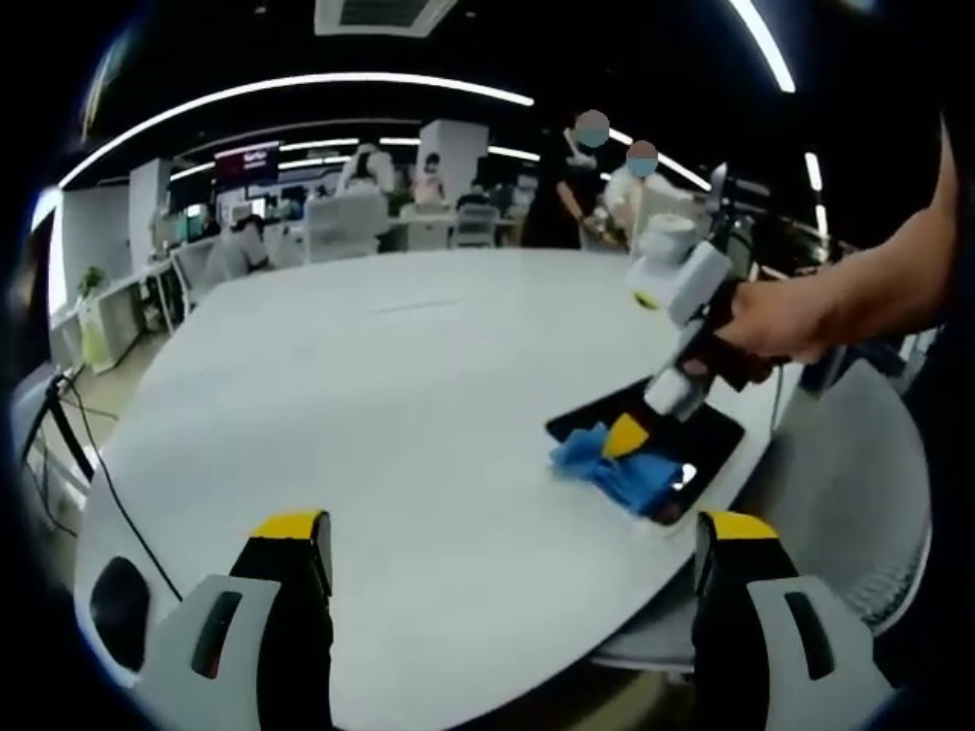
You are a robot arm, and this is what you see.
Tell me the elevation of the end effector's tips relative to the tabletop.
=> 98 millimeters
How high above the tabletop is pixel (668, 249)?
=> 191 millimeters
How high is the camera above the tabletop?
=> 203 millimeters
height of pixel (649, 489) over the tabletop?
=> 21 millimeters
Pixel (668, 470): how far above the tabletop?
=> 33 millimeters
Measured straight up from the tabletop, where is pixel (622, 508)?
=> 0 millimeters
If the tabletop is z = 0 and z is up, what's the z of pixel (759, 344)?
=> 147 millimeters
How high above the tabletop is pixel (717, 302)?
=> 163 millimeters
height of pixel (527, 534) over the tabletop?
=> 0 millimeters
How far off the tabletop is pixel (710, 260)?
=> 192 millimeters
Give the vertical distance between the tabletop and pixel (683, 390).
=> 102 millimeters
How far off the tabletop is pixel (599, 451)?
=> 24 millimeters
